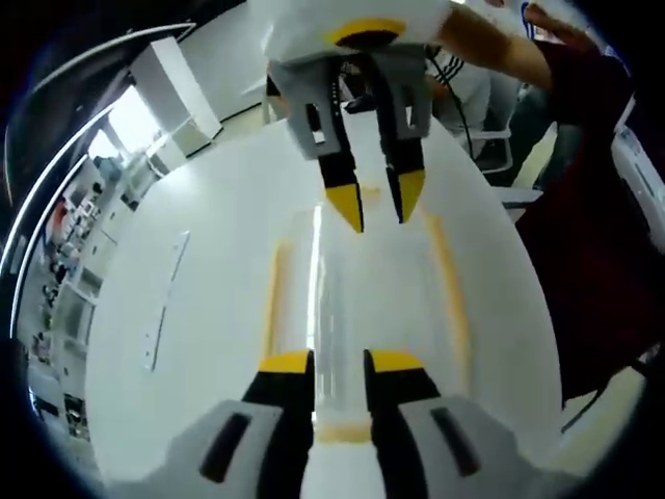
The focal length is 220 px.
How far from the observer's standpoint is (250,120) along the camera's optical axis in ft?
10.08

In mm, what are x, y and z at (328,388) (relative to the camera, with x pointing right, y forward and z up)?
(-8, 181, -135)

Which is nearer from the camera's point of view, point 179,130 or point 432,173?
point 432,173

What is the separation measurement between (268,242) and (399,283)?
0.19 meters

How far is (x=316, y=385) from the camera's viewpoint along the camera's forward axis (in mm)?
185

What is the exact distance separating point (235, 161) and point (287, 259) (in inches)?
15.56

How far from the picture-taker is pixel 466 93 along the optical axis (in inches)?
22.11

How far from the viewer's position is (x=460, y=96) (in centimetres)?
57.9

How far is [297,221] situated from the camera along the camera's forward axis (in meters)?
0.31

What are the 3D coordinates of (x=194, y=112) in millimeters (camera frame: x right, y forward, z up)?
(-2509, 2695, 2398)

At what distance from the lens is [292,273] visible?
0.27m

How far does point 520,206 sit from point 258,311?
21.66 inches

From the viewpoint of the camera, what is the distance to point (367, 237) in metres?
0.27

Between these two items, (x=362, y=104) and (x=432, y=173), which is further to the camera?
(x=362, y=104)

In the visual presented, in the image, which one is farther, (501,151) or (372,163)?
(501,151)

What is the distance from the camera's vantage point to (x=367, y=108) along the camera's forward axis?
0.48 metres

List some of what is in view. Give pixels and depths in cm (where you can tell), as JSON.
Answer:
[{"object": "thin pale strip", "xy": [155, 338]}, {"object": "clear storage box", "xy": [363, 301]}, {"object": "white table", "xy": [187, 239], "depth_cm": 37.7}]

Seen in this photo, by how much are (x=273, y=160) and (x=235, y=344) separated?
380 millimetres
